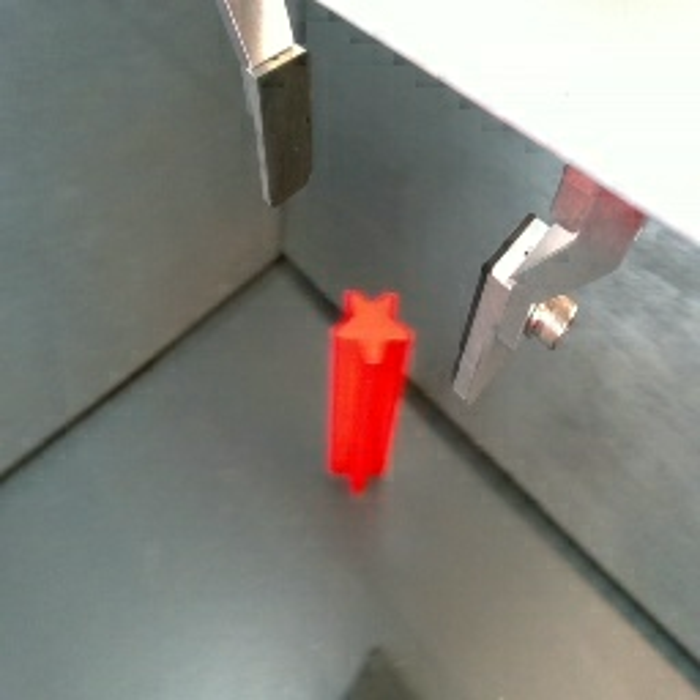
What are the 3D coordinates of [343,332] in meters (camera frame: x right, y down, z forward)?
(0.001, -0.007, 0.195)

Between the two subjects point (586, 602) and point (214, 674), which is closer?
point (214, 674)

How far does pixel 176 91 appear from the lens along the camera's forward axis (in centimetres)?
30.2

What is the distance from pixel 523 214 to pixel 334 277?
13.5cm

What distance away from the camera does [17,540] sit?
0.24 meters

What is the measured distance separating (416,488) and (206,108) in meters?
0.25

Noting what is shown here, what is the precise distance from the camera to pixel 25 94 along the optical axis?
25.4 cm

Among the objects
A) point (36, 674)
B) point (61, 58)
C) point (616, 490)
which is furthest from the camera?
point (61, 58)

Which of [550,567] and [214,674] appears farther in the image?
[550,567]

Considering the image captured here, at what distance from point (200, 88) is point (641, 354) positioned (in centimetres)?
31.6

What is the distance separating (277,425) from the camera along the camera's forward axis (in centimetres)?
28.6

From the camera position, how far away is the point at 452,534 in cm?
25.6

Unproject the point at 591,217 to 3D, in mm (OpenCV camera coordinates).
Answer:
(52, -21, 89)

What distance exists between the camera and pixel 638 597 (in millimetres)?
231

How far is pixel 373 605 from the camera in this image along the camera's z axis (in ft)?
0.77

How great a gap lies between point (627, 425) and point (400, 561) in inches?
5.50

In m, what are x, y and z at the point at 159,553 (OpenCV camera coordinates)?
(-0.103, 0.086, 0.242)

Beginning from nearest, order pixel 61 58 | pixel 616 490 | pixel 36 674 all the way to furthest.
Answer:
1. pixel 36 674
2. pixel 616 490
3. pixel 61 58

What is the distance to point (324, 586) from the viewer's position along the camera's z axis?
238mm

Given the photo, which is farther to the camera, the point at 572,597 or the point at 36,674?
the point at 572,597

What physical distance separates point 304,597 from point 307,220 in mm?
210

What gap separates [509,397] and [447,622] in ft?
0.35

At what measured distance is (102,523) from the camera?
0.814 ft
